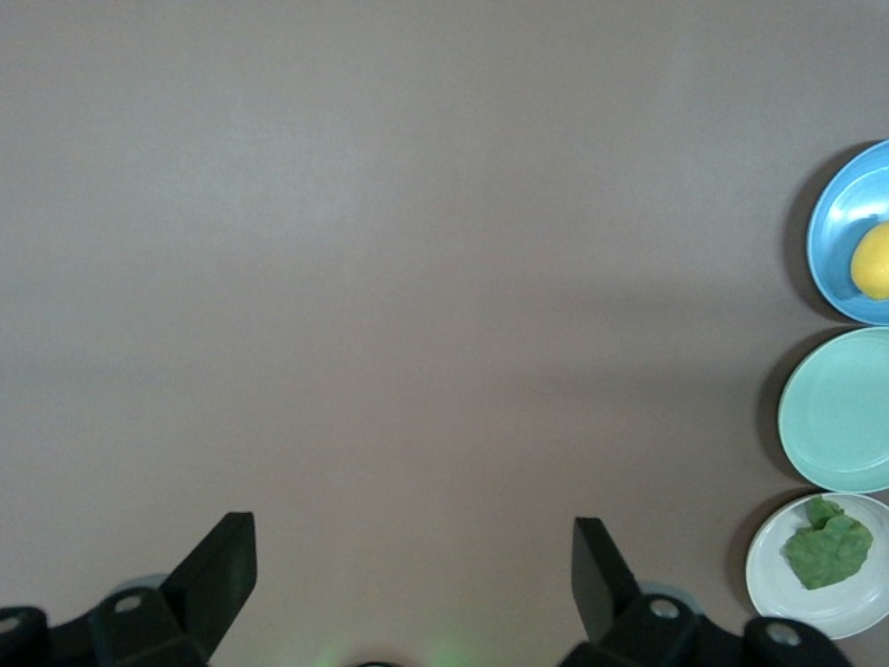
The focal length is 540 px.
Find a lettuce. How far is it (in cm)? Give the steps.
Pixel: (828, 545)
Edge pixels: (806, 587), (845, 514)
Size in pixels = √((845 − 806)² + (587 − 514)²) = 83 px
Actual size ≈ 10.0 cm
Distance = focal length × actual size ÷ size in pixels = 540 × 10.0 ÷ 83 = 65.1 cm
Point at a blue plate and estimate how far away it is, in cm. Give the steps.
Pixel: (834, 223)
Edge pixels: (847, 163), (847, 316)
Size in pixels = 316 − 163 = 153 px
Actual size ≈ 16.2 cm
Distance = focal length × actual size ÷ size in pixels = 540 × 16.2 ÷ 153 = 57.2 cm
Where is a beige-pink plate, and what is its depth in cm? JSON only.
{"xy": [775, 584], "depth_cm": 64.8}
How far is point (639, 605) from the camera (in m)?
0.108
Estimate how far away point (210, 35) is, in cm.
55.2
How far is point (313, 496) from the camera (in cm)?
65.1
